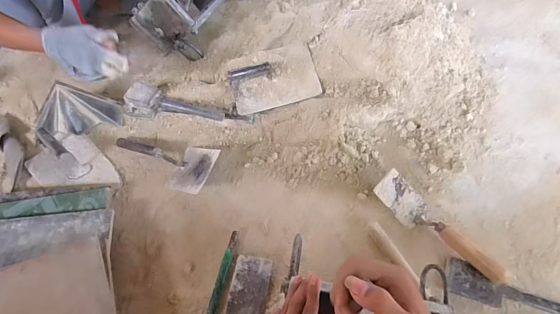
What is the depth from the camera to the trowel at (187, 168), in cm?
79.4
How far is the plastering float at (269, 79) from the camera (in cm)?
85.6
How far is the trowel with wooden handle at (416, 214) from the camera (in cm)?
67.1
